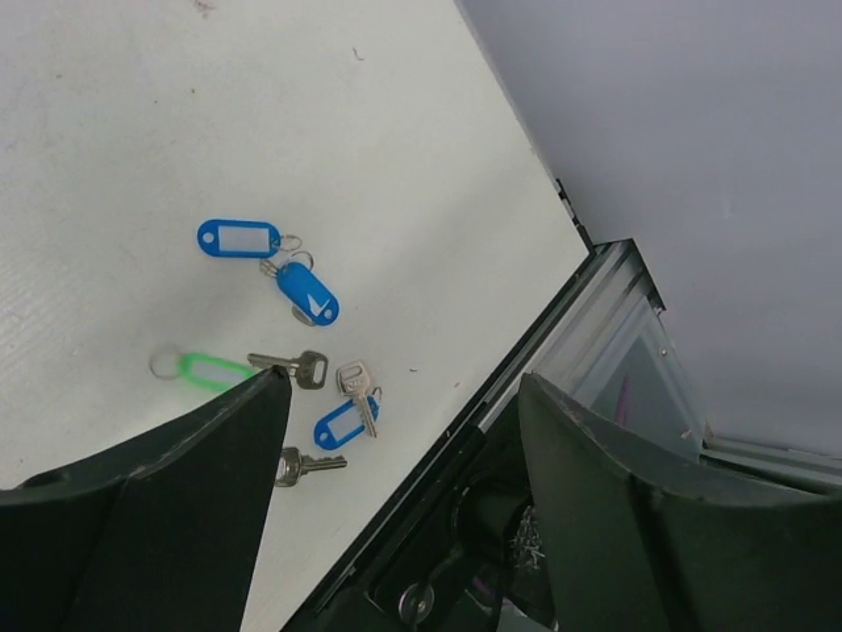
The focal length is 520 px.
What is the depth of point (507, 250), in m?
0.427
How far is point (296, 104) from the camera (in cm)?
32.7
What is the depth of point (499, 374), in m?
0.424
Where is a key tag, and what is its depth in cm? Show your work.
Position in the image: (224, 237)
Endpoints: (196, 237), (300, 240)
Apparent span = √((300 - 196)² + (240 - 237)²) = 104 px
True span ≈ 6.1 cm
Distance = focal length × true span / apparent span = 520 × 6.1 / 104 = 30.5 cm
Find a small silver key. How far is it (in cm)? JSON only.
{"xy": [296, 464], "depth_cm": 32.7}
